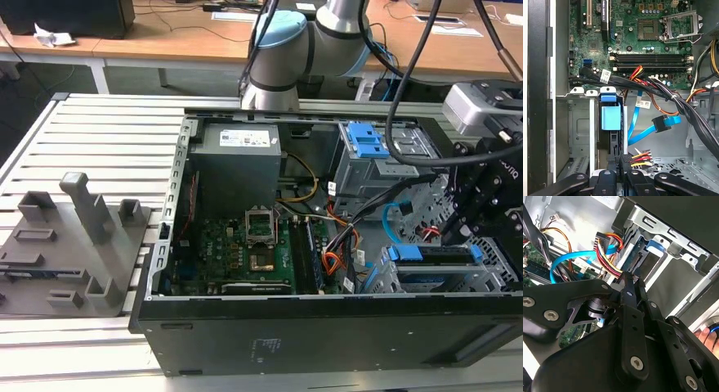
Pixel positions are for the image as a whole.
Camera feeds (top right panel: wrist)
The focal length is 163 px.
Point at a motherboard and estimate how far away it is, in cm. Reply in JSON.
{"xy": [641, 36], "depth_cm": 32.4}
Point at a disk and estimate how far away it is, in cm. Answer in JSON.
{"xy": [611, 116], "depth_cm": 18.0}
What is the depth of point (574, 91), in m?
0.180
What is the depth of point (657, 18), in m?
0.325
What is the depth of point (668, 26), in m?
0.319
